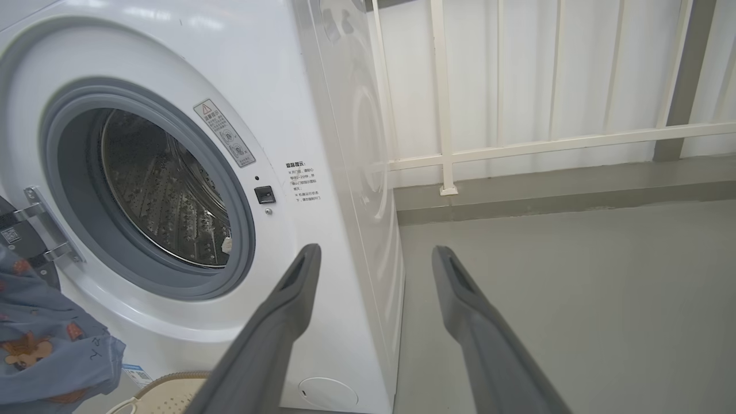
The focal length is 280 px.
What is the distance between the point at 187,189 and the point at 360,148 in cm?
38.1

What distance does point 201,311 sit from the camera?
466mm

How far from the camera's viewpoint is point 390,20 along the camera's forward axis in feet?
2.906

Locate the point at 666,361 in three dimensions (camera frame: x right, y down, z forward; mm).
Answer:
(545, 288, 483)

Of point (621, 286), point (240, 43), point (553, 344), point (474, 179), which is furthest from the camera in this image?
point (474, 179)

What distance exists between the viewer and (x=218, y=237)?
0.546 metres

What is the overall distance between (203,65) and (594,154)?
127.7cm

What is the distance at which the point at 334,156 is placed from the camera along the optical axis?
0.313 metres

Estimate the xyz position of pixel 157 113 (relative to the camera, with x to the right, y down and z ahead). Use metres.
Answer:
(-0.245, -0.107, 0.317)

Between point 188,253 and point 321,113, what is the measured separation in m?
0.428

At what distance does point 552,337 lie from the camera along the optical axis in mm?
584

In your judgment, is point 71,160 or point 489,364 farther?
point 71,160

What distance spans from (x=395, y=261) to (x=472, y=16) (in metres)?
0.785

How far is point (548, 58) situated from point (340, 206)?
946 millimetres

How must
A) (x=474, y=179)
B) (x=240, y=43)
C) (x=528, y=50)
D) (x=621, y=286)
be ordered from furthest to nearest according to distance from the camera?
(x=474, y=179) → (x=528, y=50) → (x=621, y=286) → (x=240, y=43)

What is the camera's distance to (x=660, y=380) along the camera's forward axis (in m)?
0.458

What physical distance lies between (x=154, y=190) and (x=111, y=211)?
0.080 metres

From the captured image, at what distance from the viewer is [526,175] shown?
1129mm

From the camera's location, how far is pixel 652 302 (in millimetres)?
598

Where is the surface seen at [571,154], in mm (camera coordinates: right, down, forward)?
(769, -194, 1060)

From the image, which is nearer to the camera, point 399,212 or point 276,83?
point 276,83

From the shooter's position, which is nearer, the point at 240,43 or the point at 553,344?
the point at 240,43

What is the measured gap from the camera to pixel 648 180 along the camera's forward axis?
0.929 m
